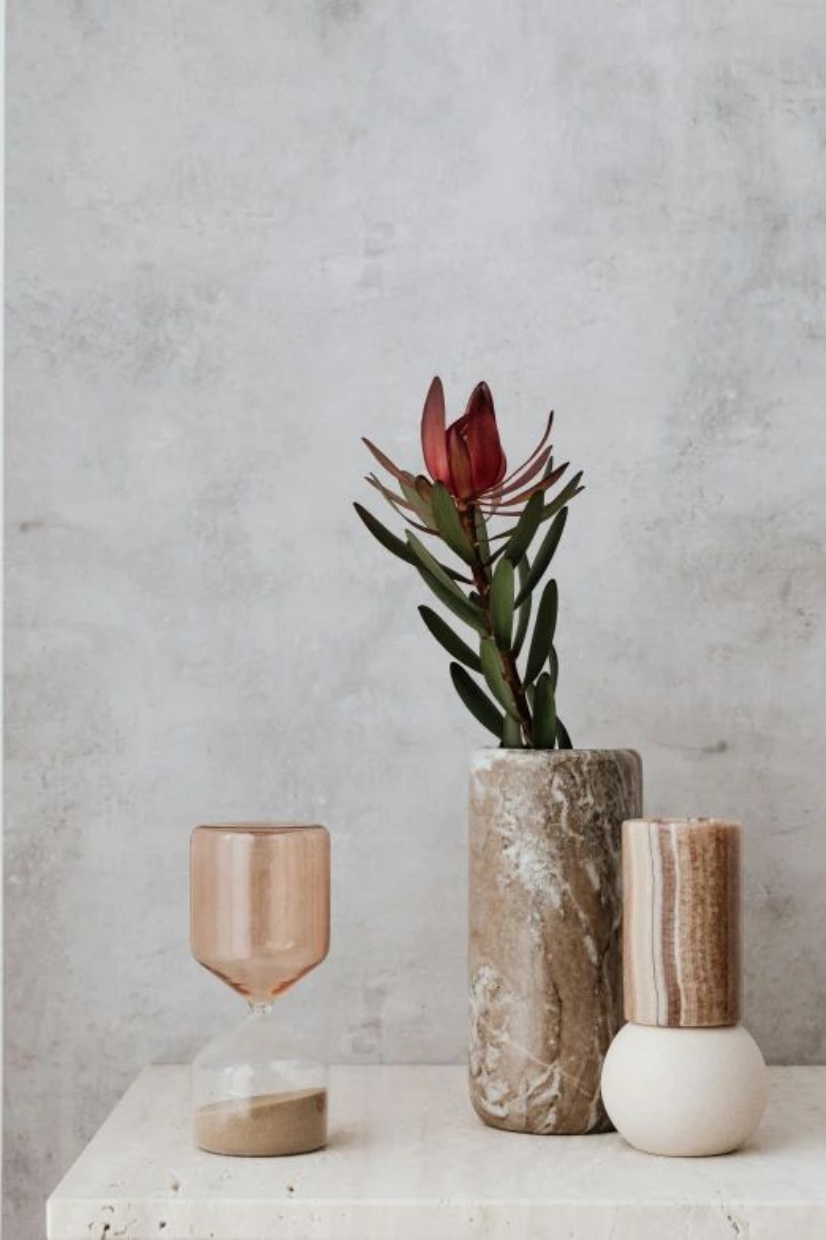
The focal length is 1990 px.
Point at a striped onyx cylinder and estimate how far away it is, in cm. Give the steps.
Location: (682, 922)
Opposite edges: (679, 819), (684, 1026)
Apparent size = √((684 − 679)² + (1026 − 819)²) = 207 px
Actual size ≈ 9.4 cm
Distance from the camera = focal length × actual size / apparent size = 1990 × 9.4 / 207 = 90.4 cm
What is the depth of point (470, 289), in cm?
113.5
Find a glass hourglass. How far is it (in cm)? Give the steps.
Location: (260, 965)
Opposite edges: (260, 825), (260, 1155)
Apparent size = 1155 − 825 = 330 px
Actual size ≈ 15.2 cm
Distance from the camera = focal length × actual size / apparent size = 1990 × 15.2 / 330 = 91.7 cm
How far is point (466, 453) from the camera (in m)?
0.933
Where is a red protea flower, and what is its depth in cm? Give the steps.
Location: (484, 566)
Opposite edges: (437, 379), (529, 746)
Apparent size = √((529 − 437)² + (746 − 379)²) = 378 px
Actual size ≈ 18.3 cm
Distance from the camera = focal length × actual size / apparent size = 1990 × 18.3 / 378 = 96.3 cm
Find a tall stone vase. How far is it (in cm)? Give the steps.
Location: (546, 930)
Opposite edges: (537, 1133), (556, 749)
Apparent size = √((556 − 537)² + (1133 − 749)²) = 384 px
Actual size ≈ 18.3 cm
Distance from the camera = focal length × actual size / apparent size = 1990 × 18.3 / 384 = 94.8 cm
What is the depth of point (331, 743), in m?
1.117
